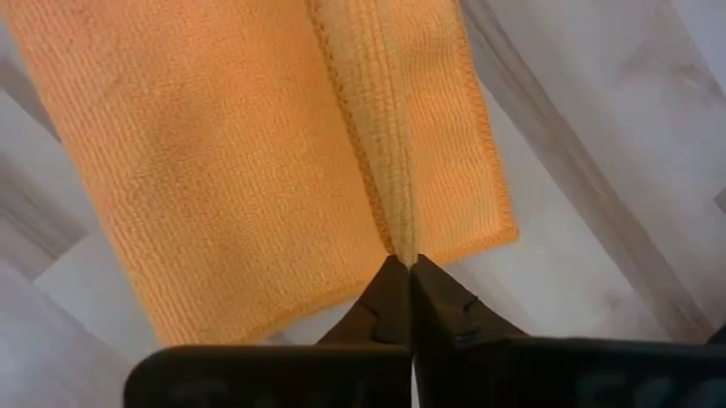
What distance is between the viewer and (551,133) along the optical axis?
15.3 centimetres

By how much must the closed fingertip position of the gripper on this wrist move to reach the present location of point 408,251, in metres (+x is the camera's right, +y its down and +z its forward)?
(0.003, -0.005, 0.001)

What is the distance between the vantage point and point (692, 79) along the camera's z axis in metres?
0.16

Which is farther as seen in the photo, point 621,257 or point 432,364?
point 621,257

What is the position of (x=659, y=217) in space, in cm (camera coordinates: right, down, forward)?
(13.5, 0.5, 16.6)

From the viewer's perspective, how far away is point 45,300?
13.3cm

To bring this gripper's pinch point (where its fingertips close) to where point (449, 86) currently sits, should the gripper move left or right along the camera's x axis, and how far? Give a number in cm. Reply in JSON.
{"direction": "right", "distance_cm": 2.2}

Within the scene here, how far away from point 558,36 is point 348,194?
4.19 inches

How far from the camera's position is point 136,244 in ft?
0.42

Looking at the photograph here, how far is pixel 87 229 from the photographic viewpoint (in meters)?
0.13

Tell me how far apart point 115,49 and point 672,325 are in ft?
0.86

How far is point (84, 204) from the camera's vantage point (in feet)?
0.43

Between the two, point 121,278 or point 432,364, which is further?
point 121,278

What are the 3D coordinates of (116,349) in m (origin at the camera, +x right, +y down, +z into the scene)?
(-0.094, 0.055, 0.139)

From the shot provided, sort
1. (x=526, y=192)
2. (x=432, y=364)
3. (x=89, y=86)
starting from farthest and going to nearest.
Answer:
(x=526, y=192), (x=89, y=86), (x=432, y=364)

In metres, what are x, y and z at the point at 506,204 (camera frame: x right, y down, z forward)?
(0.059, 0.000, 0.151)

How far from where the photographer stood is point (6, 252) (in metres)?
0.13

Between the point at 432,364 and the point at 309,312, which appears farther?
the point at 309,312

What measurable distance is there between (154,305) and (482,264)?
0.13 meters

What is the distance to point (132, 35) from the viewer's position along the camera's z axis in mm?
121

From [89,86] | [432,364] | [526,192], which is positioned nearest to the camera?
[432,364]

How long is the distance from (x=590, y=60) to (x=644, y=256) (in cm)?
9.2

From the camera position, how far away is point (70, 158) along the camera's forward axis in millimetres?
127

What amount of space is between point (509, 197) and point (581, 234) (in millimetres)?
39

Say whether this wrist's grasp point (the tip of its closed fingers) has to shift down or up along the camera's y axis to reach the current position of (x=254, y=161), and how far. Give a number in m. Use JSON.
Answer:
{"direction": "up", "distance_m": 0.035}

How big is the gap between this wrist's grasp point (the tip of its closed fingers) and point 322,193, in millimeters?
46

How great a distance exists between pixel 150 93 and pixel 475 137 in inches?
4.69
